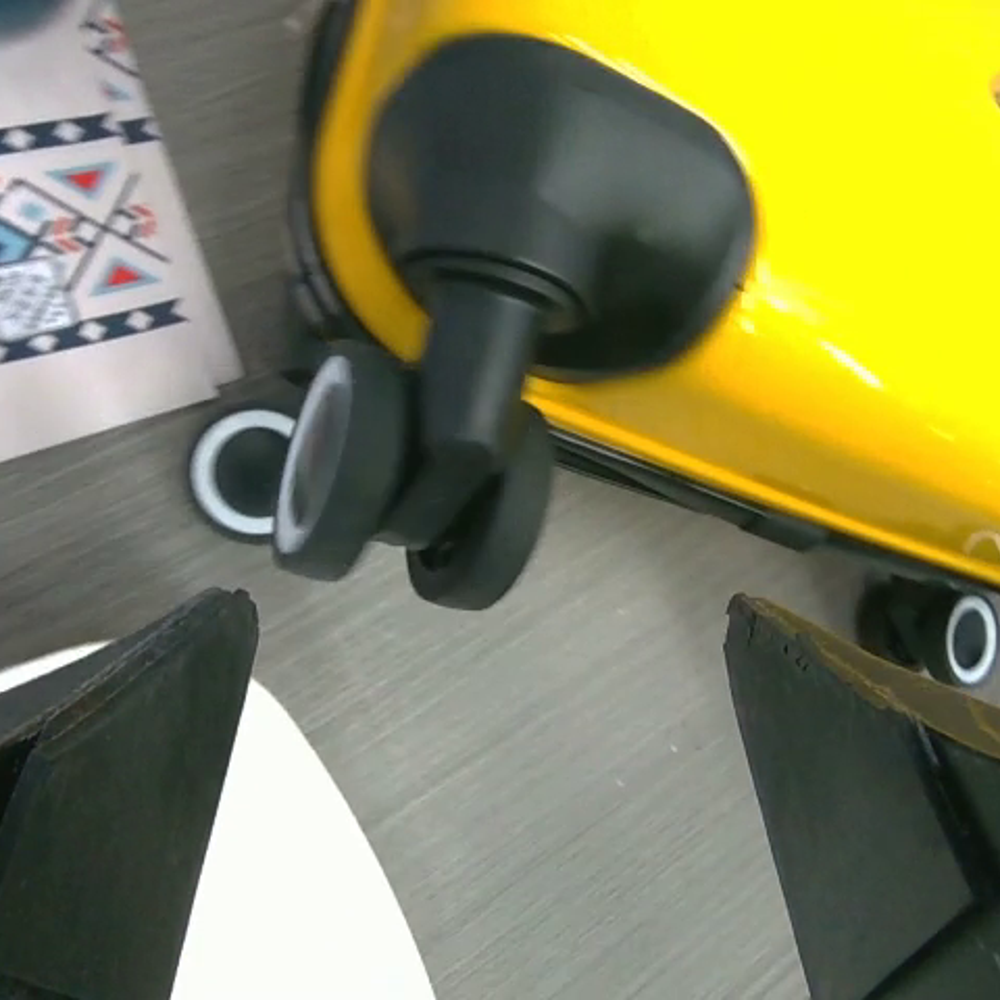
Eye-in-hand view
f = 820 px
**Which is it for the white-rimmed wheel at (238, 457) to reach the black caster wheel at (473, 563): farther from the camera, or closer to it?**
Closer.

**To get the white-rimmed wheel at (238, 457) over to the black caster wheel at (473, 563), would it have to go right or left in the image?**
Right.

